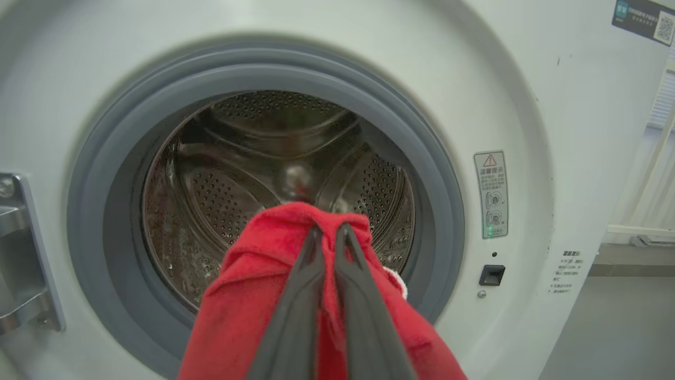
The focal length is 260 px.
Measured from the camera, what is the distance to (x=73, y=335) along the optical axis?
0.660 ft

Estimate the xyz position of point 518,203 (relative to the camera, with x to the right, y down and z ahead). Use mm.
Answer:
(152, 16, 213)

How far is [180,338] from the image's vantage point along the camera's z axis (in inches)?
9.67

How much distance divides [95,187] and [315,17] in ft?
0.617

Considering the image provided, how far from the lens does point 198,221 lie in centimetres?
46.6

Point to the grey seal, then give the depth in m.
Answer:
[437, 174], 0.199 m

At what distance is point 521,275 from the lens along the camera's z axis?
0.753ft

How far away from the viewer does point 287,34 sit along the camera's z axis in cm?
16.1

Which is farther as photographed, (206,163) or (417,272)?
(206,163)

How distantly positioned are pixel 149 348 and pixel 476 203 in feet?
1.002

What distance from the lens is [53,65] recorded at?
5.81 inches

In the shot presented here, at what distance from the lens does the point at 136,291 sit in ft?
0.733

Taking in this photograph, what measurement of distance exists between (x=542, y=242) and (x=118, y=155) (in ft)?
1.089

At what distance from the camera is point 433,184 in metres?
0.202

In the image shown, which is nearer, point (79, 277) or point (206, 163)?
point (79, 277)

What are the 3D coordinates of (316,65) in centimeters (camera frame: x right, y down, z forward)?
(-1.3, -7.8, 16.7)

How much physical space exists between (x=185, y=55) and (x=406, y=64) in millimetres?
143

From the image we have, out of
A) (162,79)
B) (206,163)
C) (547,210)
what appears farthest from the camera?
(206,163)
